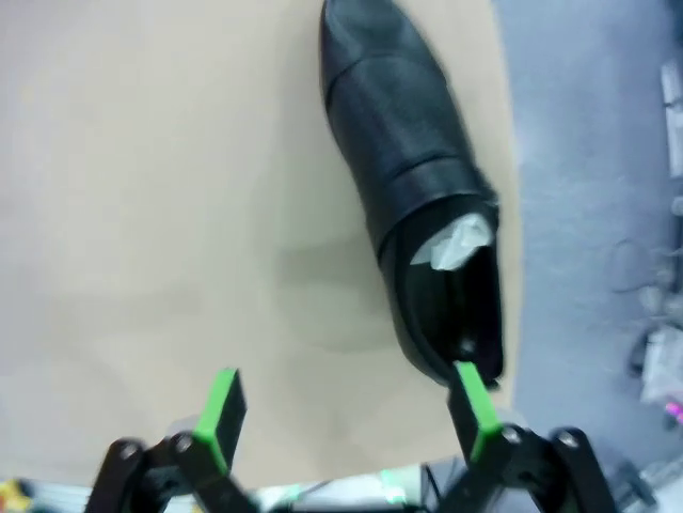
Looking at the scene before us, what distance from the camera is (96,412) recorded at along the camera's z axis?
0.299 m

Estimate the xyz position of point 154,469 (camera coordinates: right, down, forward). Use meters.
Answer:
(-0.049, 0.054, 0.084)

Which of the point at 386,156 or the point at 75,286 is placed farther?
the point at 75,286

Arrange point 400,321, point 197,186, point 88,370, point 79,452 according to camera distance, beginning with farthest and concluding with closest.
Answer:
point 79,452, point 88,370, point 197,186, point 400,321

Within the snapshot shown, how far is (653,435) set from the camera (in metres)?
1.710

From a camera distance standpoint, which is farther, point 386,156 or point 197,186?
point 197,186

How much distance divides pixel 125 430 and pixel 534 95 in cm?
136.7

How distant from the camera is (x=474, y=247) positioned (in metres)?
0.205

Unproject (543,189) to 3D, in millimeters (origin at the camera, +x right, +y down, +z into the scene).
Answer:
(696, -255, 1193)

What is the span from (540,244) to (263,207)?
1.239m

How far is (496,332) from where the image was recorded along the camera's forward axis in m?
0.215

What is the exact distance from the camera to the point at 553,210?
1218 mm

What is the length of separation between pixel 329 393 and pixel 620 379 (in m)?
1.885

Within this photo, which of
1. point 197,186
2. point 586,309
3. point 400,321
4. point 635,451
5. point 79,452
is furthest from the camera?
point 635,451

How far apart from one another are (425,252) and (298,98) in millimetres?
139

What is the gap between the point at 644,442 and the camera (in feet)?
5.624

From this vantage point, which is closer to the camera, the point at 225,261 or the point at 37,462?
the point at 225,261

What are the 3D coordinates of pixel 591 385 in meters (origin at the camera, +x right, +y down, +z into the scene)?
(1.168, 0.565, 1.482)

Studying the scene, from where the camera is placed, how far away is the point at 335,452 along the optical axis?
33.6 cm

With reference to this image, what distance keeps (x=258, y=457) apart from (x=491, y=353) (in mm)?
240

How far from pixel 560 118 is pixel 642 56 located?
2.044 feet

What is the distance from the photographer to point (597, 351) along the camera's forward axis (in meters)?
1.425

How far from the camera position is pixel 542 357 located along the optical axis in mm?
1386
